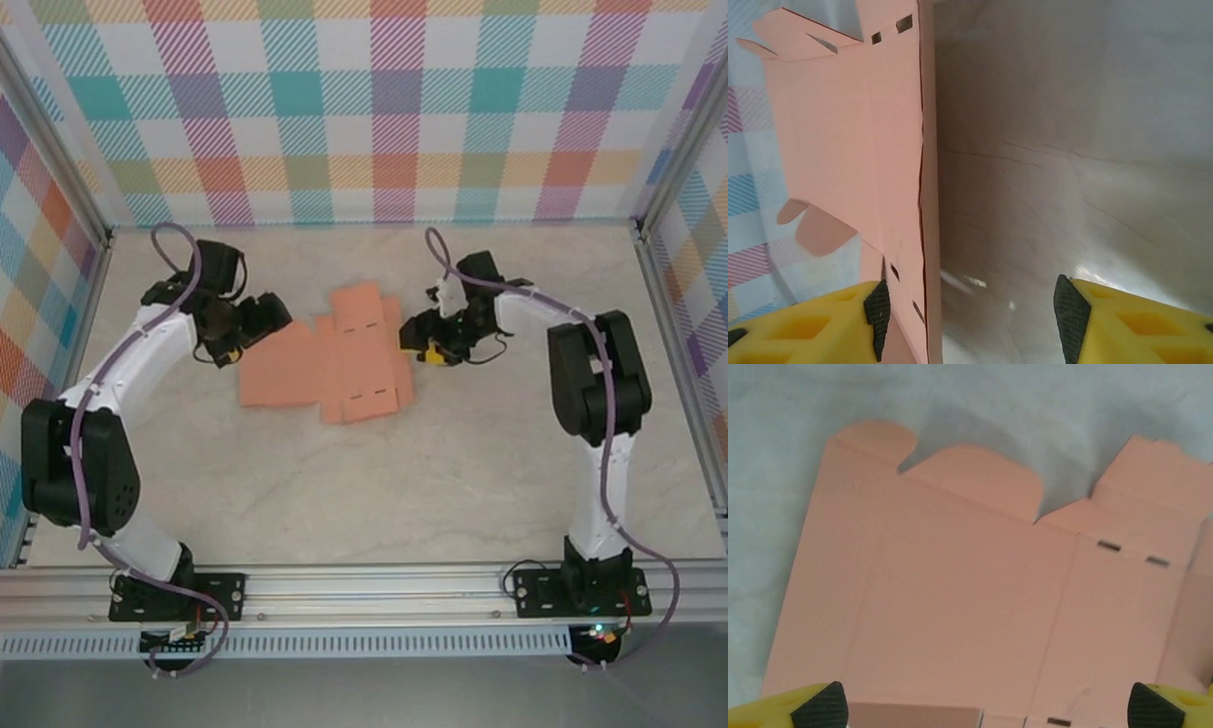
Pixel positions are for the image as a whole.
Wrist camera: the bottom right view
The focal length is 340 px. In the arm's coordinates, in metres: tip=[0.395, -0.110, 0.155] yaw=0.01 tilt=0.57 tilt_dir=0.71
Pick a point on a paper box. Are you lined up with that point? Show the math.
Paper box: pixel (973, 599)
Going straight down, the gripper lands at: (892, 610)
Error right in the picture ~ 0.055 m
Error up in the picture ~ 0.002 m
Picture right, in the arm's axes = (cos(yaw), sin(yaw)) = (cos(0.01), sin(0.01)) = (1.000, 0.010)
Picture up, in the arm's axes = (-sin(yaw), cos(yaw)) = (-0.010, 1.000)
Move = error right * picture right + error up * picture up = 0.055 * (1.000, 0.010) + 0.002 * (-0.010, 1.000) = (0.055, 0.003) m
Goal = tip + move = (0.395, -0.110) + (0.055, 0.003) = (0.450, -0.107) m
Length of the move = sqrt(0.055**2 + 0.003**2) = 0.055 m
Lined up (within 0.02 m)? 0.055 >= 0.02, so no
